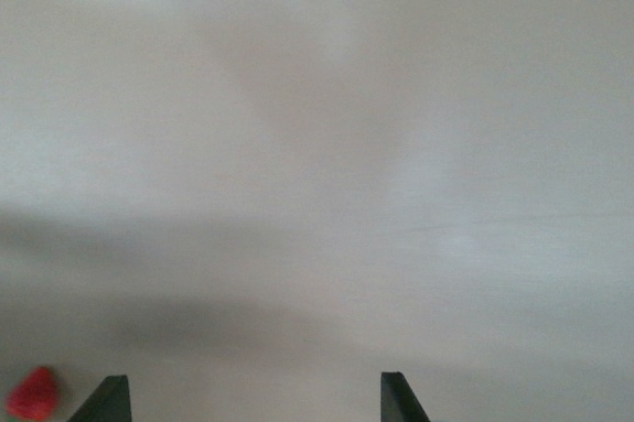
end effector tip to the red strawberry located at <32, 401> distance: 22.7 centimeters.
